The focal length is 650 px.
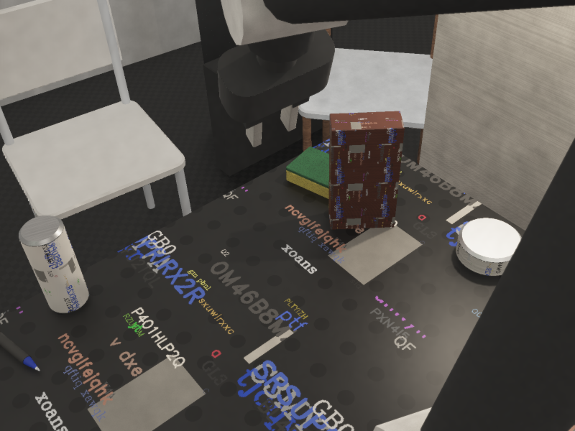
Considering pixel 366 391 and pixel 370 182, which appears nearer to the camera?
pixel 366 391

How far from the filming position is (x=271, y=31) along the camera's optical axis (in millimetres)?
533

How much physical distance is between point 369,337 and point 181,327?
24.0 centimetres

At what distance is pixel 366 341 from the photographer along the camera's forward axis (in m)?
0.80

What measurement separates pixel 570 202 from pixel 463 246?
663 millimetres

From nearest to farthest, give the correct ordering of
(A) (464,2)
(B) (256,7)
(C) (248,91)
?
(A) (464,2) → (B) (256,7) → (C) (248,91)

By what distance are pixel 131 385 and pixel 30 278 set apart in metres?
1.57

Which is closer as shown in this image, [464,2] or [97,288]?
[464,2]

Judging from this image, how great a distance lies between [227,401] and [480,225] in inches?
16.45

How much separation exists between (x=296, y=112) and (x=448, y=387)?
458 mm

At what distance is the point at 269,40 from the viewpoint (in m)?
0.57

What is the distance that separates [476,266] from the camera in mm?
866

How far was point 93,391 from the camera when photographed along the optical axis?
0.76 m

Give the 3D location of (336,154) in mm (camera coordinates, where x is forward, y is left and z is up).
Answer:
(856, -65, 80)

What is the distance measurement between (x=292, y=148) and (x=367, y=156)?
1814 mm

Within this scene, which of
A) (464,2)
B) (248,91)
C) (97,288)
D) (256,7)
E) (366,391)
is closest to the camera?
(464,2)

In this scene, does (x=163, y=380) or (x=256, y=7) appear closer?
(x=256, y=7)

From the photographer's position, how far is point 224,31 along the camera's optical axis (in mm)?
2338

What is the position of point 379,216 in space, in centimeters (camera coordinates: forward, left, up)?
(93.3, -13.3, -0.2)

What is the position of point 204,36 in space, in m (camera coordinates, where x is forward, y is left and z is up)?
(2.475, 0.317, 0.685)

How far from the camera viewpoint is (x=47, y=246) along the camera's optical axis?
76.7 centimetres

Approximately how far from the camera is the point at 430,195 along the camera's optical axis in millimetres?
998

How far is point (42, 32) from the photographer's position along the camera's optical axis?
1.83 meters
